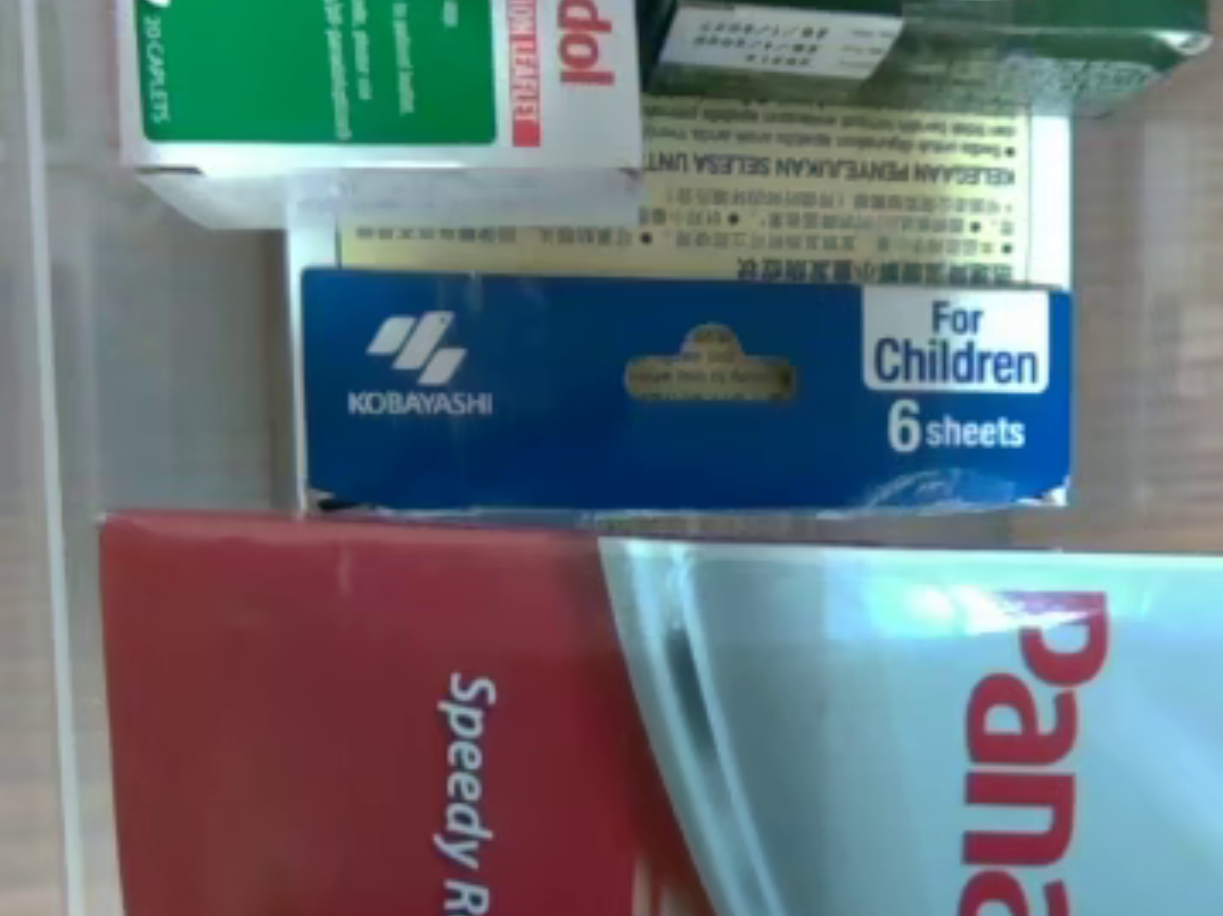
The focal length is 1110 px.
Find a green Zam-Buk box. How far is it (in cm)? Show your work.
Position in the image: (924, 46)
Endpoints: (661, 47), (1207, 47)
Span in pixels = 1207 − 661 = 546 px
True span ≈ 6.6 cm
Depth = focal length × true span / span in pixels = 1110 × 6.6 / 546 = 13.4 cm
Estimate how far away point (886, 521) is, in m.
0.147
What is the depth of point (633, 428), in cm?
14.0
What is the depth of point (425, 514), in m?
0.137
